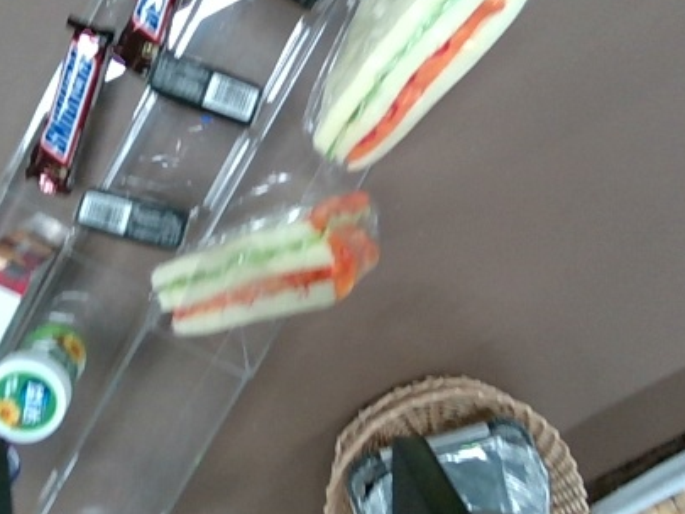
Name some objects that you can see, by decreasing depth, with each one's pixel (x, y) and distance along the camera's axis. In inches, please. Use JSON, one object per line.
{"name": "brown candy bar", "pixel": [53, 158], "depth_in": 20.6}
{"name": "wrapped sandwich", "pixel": [312, 261], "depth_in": 13.2}

